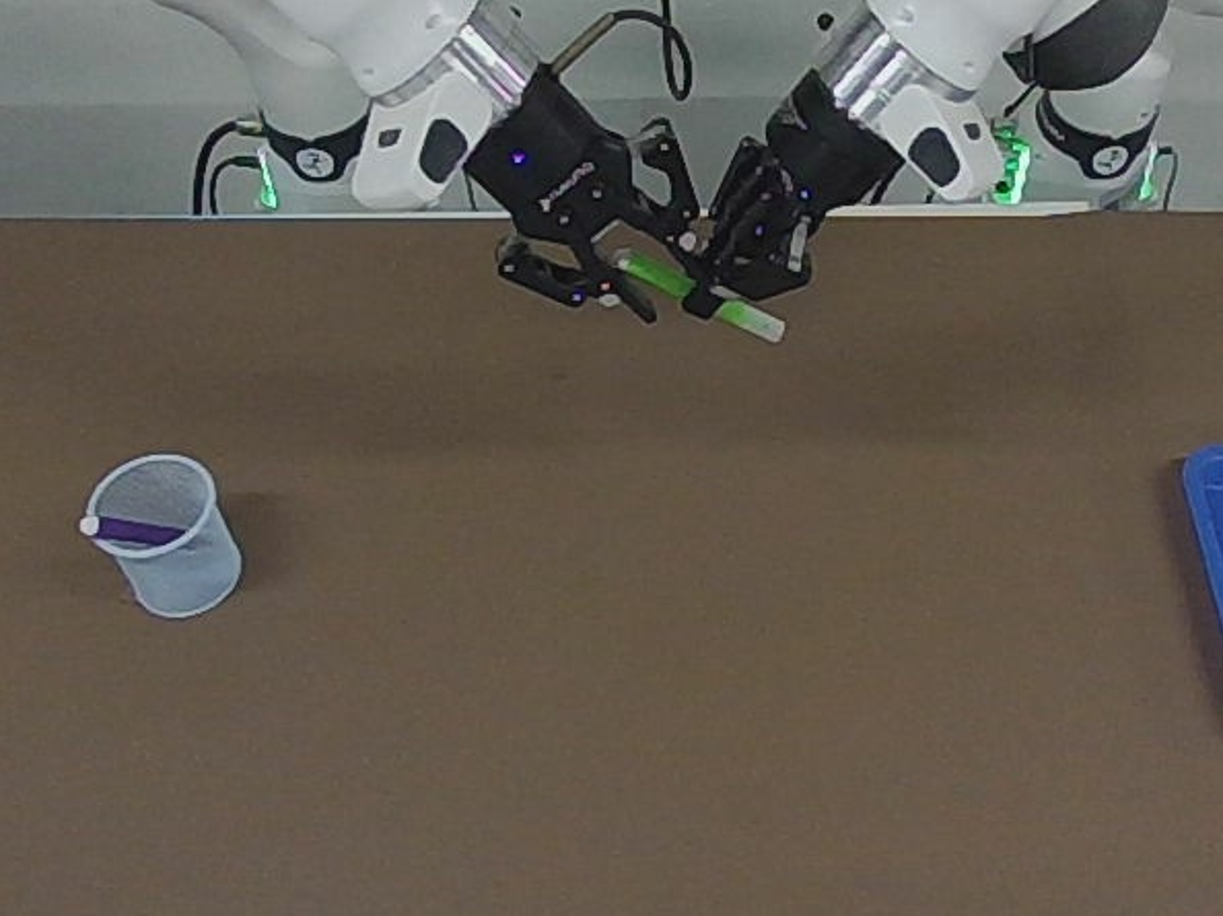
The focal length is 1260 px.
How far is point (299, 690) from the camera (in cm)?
94.5
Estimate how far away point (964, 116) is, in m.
0.71
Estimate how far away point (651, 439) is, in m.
1.08
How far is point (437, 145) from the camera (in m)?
0.65
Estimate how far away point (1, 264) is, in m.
1.19
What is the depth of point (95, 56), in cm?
179.6
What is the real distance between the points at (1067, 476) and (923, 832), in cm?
34.2
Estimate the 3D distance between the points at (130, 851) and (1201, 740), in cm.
76.9
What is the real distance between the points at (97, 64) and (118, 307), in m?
0.85
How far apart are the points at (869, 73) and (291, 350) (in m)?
0.66
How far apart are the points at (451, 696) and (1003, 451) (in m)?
0.50
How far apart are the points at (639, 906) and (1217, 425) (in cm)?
63.9
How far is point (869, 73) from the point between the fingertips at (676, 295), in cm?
19.8
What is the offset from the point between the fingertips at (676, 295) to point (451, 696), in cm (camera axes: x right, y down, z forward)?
-17.3, 28.4, 12.8
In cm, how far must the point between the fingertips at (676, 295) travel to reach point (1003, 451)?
39.4
